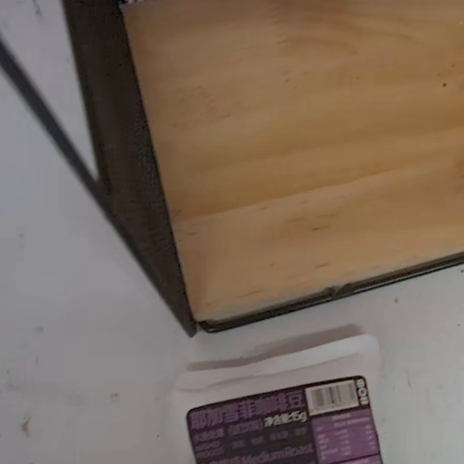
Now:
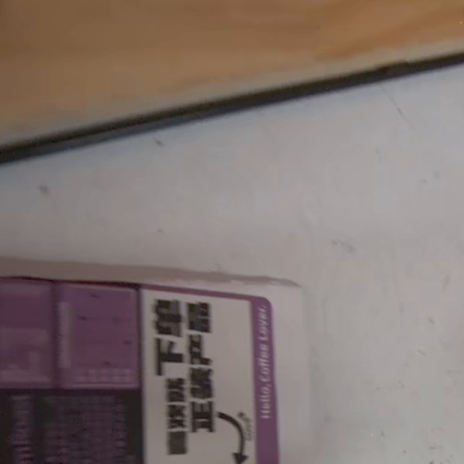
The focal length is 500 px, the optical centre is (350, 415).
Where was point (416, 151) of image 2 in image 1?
out of view
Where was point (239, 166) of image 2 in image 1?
out of view
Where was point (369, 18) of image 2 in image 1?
out of view
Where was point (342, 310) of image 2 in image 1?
out of view
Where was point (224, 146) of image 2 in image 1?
out of view
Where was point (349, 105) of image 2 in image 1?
out of view
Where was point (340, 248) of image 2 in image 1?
out of view
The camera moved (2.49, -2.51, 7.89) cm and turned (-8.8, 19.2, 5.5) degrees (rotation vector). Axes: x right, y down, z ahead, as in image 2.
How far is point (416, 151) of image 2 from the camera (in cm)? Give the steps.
Match in image 1: out of view, so can't triangulate
Estimated depth: about 19.0 cm
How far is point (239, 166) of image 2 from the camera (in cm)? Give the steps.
Match in image 1: out of view, so can't triangulate
Estimated depth: about 16.5 cm
